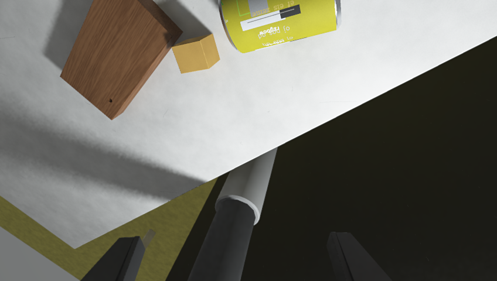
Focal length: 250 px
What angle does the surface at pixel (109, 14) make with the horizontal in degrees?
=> 0
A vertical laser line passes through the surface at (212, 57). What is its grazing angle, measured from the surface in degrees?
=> 0
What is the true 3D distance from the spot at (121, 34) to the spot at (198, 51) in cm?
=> 11.4
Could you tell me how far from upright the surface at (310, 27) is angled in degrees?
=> 47
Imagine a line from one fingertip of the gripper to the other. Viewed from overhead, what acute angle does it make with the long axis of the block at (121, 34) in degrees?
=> 45
